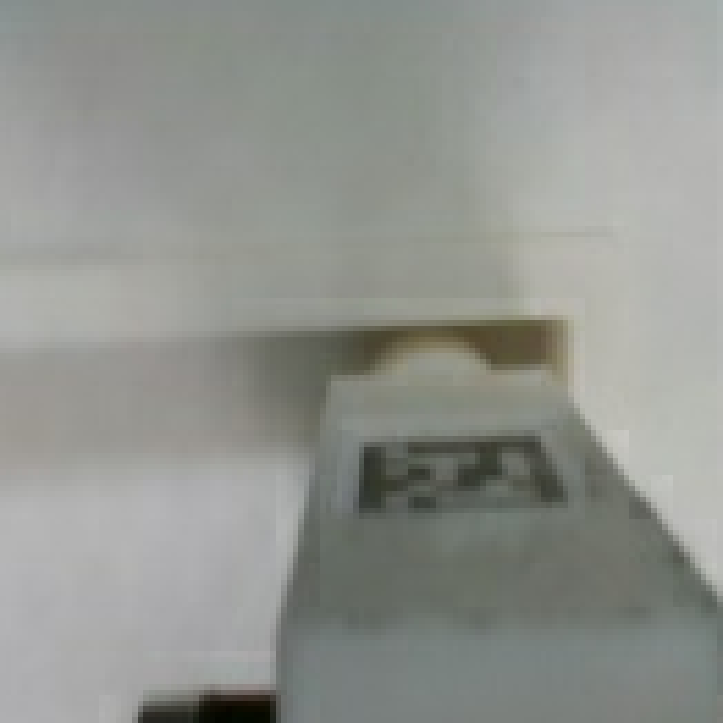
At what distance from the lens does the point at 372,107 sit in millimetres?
119

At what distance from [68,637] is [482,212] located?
8.2 centimetres

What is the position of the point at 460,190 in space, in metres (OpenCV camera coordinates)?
(0.014, -0.013, 0.119)

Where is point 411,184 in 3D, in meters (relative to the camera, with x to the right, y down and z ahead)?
(0.007, -0.014, 0.119)

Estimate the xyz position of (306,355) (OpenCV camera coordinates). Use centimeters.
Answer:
(-0.9, -0.1, 14.7)

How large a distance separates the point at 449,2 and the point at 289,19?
0.022 metres

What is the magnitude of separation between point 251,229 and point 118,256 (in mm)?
18

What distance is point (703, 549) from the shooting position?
0.121m

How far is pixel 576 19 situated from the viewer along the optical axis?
0.117 meters

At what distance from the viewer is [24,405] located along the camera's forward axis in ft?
0.485

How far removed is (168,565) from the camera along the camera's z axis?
15.0 cm

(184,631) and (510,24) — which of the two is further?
(184,631)

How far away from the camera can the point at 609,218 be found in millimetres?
119

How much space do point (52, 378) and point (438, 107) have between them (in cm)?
7.1

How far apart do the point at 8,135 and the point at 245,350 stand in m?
0.042

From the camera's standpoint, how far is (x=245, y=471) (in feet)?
0.488

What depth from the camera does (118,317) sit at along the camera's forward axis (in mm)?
121

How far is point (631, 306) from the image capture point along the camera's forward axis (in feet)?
0.392

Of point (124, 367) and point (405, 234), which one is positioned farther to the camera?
point (124, 367)

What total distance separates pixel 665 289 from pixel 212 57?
6.5 cm

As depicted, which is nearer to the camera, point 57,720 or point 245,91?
point 245,91
